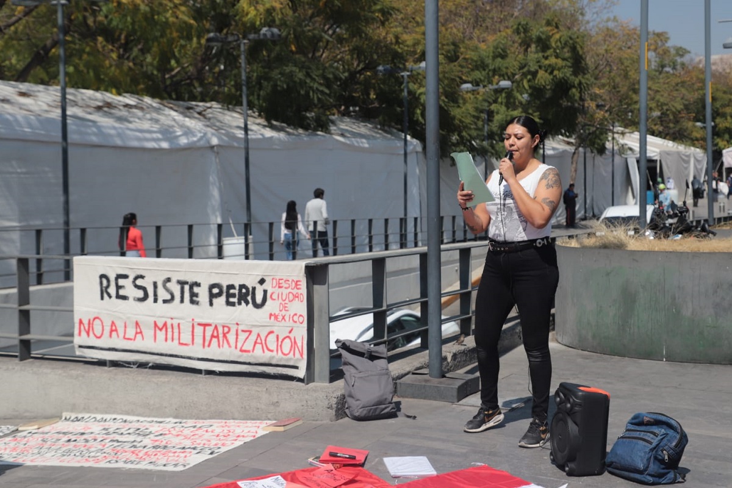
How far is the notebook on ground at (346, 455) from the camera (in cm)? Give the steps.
Edges: (321, 454), (366, 458)
Actual span ≈ 25.6 cm
Span in pixels = √((366 − 321)² + (458 − 454)²) = 45 px
Focal length ≈ 880 px
Depth = focal length × actual span ÷ span in pixels = 880 × 25.6 ÷ 45 = 500.6 cm
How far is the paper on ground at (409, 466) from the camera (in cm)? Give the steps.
Edges: (386, 467), (433, 466)
Actual span ≈ 26.0 cm
Span in pixels = √((433 − 386)² + (467 − 466)²) = 47 px
Depth = focal length × actual span ÷ span in pixels = 880 × 26.0 ÷ 47 = 486.8 cm
